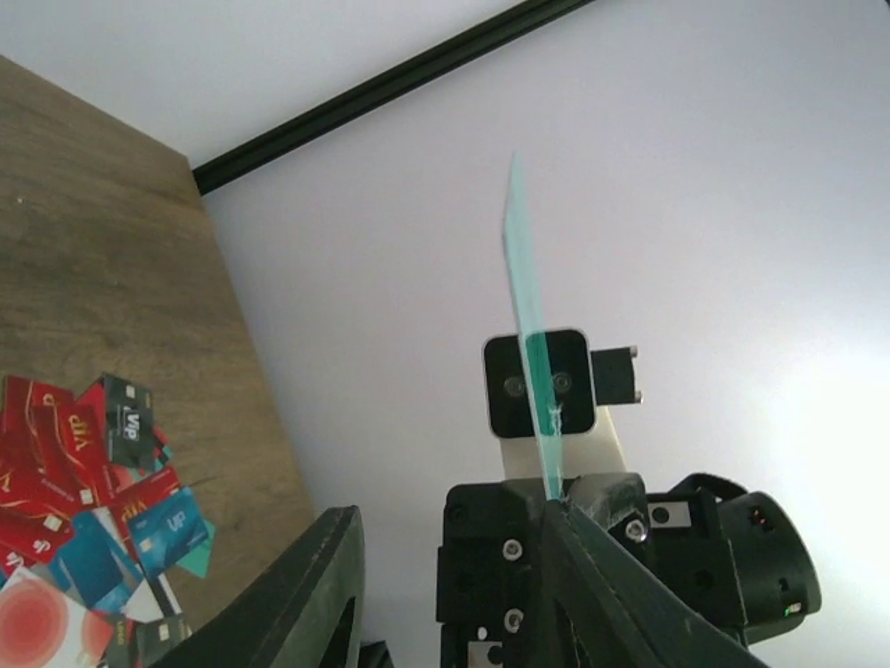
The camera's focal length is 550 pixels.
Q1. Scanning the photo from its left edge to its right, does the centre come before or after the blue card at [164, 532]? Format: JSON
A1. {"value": "after"}

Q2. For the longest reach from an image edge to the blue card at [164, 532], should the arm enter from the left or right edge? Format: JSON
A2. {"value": "right"}

